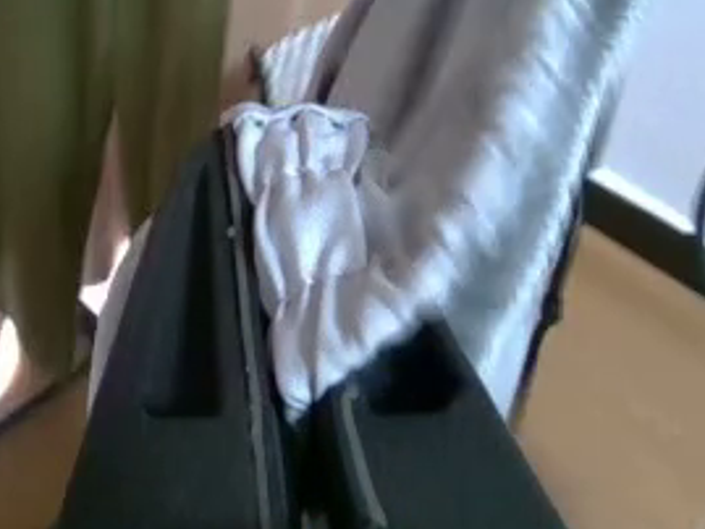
Prompt: the camera and point (643,129) more than 200 cm apart?
Response: No.

Prompt: the camera and point (145,145) more than 100 cm apart?
Response: No.

Prompt: the camera and point (119,142) more than 40 cm apart?
Response: Yes.

Prompt: the camera and point (305,24) more than 70 cm apart?
Response: Yes.

Prompt: the camera and point (98,147) more than 30 cm apart?
Response: Yes.

Prompt: the camera and point (24,58) more than 30 cm apart?
Response: Yes.

Prompt: Looking at this photo, what's the depth of point (9,100)?
Response: 53.4 cm.

